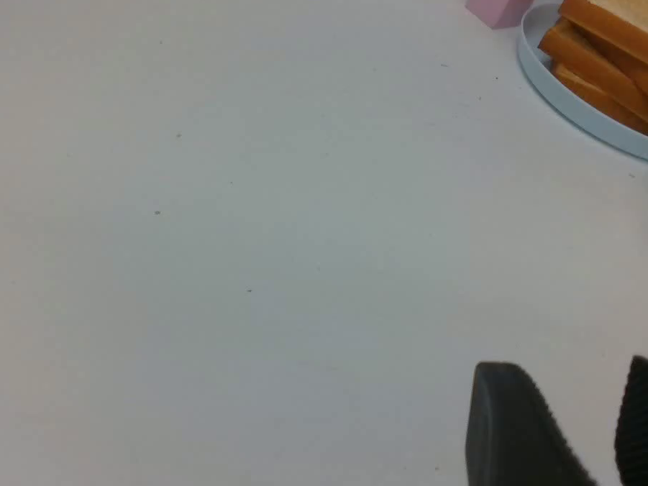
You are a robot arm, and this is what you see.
The spot at pixel (x=643, y=48) sits 42.4 cm from the camera.
Between the spot at pixel (x=308, y=126) and the spot at pixel (x=449, y=351), the distance is 15.1 cm.
The distance between the lens and the spot at pixel (x=14, y=116) is 29.9 cm.
The spot at pixel (x=452, y=40) appears at a camera distance of 48.6 cm.
The depth offset of the spot at pixel (x=449, y=351) relative to the spot at pixel (x=83, y=349) is 4.9 cm.
